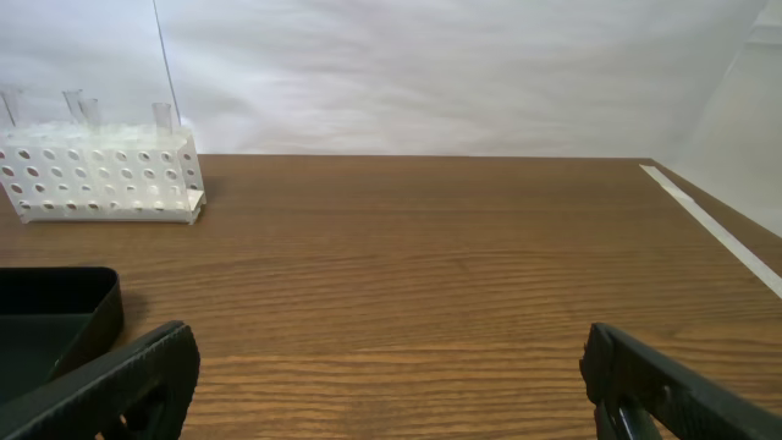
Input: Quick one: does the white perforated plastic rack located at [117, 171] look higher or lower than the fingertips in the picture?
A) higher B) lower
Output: A
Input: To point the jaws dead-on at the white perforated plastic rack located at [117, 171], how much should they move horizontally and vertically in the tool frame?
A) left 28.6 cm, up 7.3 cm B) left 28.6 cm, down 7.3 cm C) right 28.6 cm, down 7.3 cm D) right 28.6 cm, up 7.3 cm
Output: B
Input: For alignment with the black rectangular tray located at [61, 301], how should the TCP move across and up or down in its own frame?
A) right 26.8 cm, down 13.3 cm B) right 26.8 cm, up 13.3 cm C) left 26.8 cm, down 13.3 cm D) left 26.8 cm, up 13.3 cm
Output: C
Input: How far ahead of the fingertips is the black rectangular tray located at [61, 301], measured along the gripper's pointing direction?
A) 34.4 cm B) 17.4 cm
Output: B
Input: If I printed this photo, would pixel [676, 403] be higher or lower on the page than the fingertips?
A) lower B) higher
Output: A
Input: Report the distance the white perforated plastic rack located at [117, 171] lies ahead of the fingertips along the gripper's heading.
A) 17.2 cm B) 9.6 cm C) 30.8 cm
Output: C
